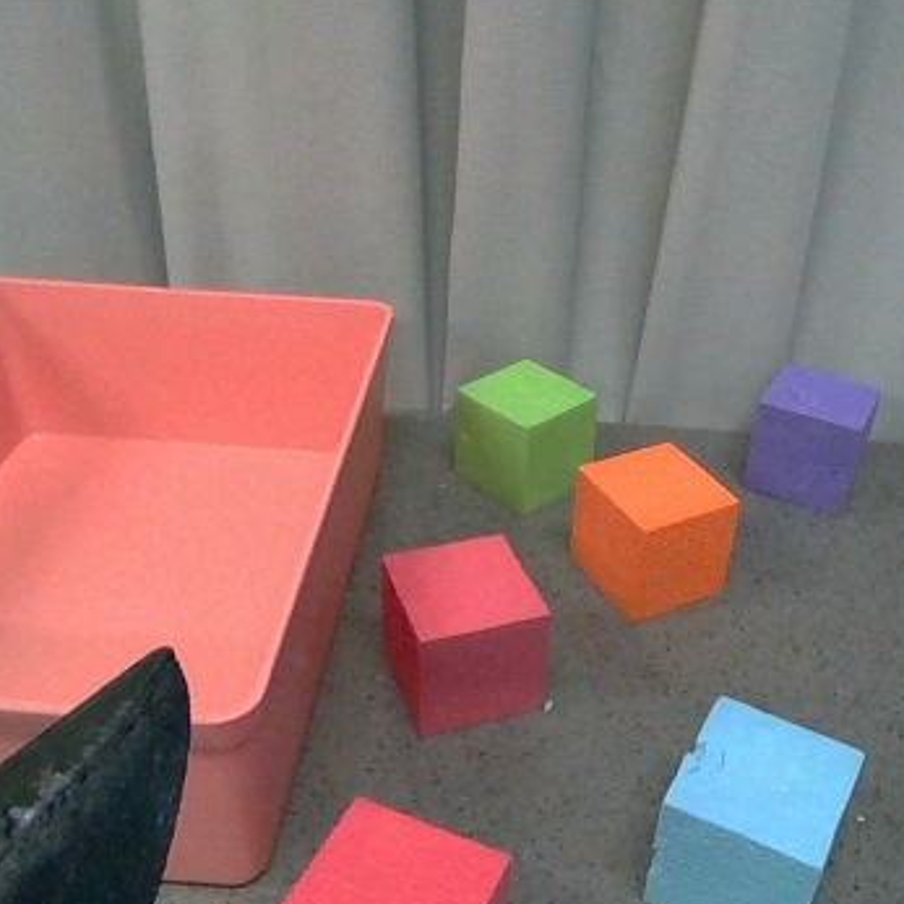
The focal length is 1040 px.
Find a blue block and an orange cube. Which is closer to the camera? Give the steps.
Blue block: at (762, 790), depth ≈ 37.0 cm
Orange cube: at (657, 517), depth ≈ 51.3 cm
Depths: 37.0 < 51.3
Closer: blue block
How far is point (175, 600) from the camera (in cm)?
53.2
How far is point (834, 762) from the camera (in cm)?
38.1
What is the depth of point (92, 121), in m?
0.624
